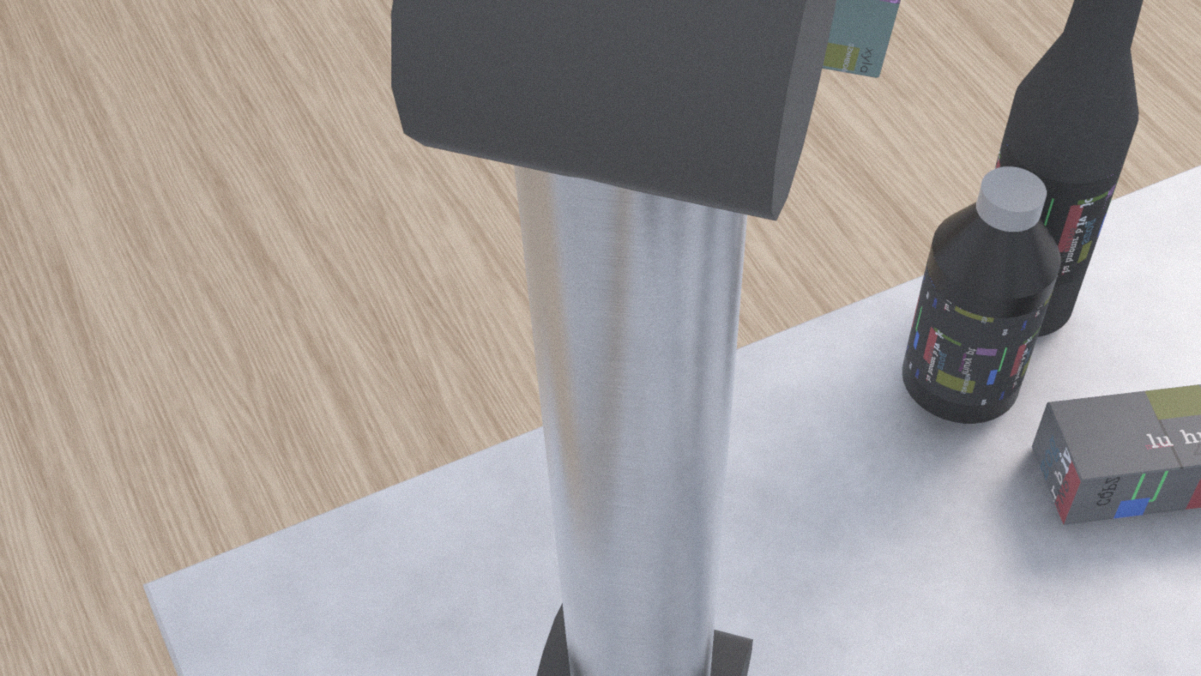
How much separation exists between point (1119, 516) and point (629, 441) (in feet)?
1.588

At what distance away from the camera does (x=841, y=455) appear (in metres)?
0.843

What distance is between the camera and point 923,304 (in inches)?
32.55

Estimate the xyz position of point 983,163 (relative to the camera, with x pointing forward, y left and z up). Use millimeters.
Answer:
(2168, -498, 227)

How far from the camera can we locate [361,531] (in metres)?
0.809

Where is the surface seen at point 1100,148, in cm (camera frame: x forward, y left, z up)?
(79.3, -23.8, 9.0)

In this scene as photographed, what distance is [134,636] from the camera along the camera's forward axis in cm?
169.2

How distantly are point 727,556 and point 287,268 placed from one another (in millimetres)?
1317

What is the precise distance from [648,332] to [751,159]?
0.082 meters

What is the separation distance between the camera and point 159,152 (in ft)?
7.082

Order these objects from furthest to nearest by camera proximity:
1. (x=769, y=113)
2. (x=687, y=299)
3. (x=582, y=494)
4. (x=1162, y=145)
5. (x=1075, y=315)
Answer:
(x=1162, y=145)
(x=1075, y=315)
(x=582, y=494)
(x=687, y=299)
(x=769, y=113)

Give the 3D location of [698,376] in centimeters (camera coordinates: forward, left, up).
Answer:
(39.2, -2.3, -0.9)

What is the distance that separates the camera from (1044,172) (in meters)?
0.810

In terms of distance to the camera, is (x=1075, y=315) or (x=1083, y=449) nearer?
(x=1083, y=449)

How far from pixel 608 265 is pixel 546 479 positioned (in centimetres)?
49.3

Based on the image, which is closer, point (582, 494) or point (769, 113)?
point (769, 113)

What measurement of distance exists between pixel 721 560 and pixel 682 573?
0.325 metres

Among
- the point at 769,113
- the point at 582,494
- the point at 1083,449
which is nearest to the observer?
the point at 769,113

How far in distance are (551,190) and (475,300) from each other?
1671 mm

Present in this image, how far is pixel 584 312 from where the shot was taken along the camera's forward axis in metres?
0.364

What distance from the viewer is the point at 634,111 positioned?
0.293 metres

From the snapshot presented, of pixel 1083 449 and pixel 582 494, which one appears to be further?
pixel 1083 449

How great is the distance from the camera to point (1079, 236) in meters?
0.840
